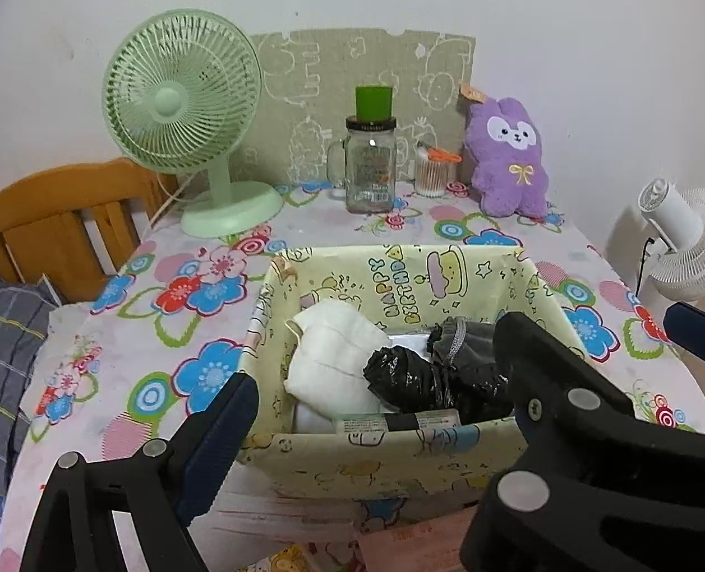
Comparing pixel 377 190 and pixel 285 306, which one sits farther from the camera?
pixel 377 190

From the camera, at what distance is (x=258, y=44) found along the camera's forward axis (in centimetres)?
46.3

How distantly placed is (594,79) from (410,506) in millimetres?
760

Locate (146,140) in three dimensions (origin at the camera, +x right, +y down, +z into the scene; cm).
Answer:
(-26.0, -17.6, 34.6)

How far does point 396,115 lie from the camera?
54.9 centimetres

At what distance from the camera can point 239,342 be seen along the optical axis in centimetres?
31.5

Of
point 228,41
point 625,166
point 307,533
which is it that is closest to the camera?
point 307,533

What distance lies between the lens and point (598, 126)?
527mm

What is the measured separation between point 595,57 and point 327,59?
52.0cm

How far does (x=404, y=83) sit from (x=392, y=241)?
0.978ft

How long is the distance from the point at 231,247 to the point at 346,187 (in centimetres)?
18.5

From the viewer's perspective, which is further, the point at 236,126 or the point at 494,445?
the point at 236,126

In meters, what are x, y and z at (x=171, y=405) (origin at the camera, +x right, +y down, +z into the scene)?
(-0.159, 0.103, 0.259)

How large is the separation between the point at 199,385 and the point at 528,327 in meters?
0.277

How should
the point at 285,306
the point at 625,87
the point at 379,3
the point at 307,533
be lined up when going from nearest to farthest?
the point at 307,533, the point at 285,306, the point at 379,3, the point at 625,87

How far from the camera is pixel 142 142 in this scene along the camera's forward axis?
13.71 inches

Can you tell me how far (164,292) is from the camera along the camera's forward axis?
0.381m

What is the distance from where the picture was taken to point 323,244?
0.446 metres

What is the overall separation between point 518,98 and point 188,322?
636 millimetres

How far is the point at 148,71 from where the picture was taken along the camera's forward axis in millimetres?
288

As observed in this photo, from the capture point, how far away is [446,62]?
485 mm

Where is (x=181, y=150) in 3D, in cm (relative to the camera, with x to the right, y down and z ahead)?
(-21.3, -16.4, 36.5)

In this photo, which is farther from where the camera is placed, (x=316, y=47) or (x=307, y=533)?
(x=316, y=47)
